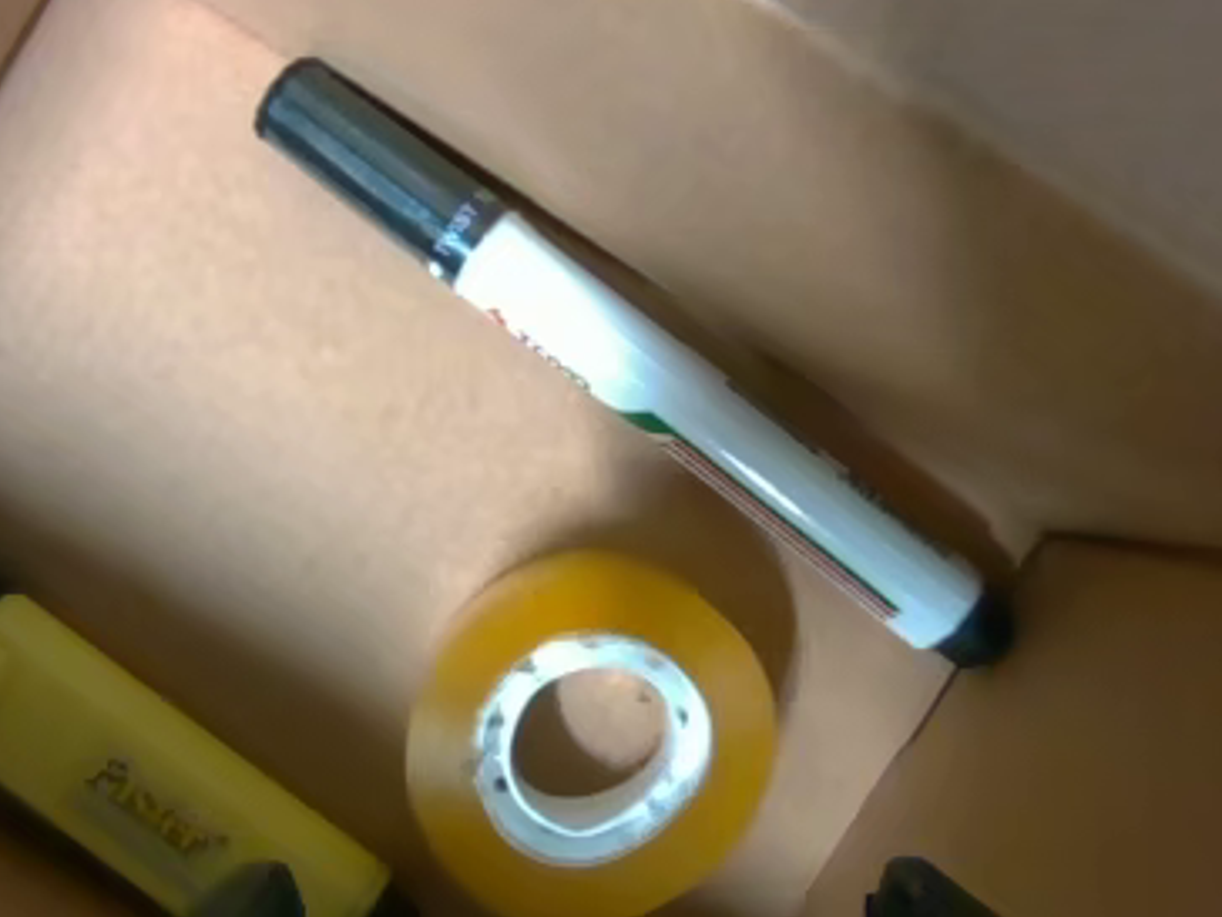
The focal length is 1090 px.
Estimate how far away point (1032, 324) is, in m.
0.11
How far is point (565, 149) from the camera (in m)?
0.14
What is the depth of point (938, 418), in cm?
15.2
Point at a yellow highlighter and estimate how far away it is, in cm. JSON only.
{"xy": [28, 703], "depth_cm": 16.6}
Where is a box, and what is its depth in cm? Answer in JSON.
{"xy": [1102, 314], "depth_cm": 9.8}
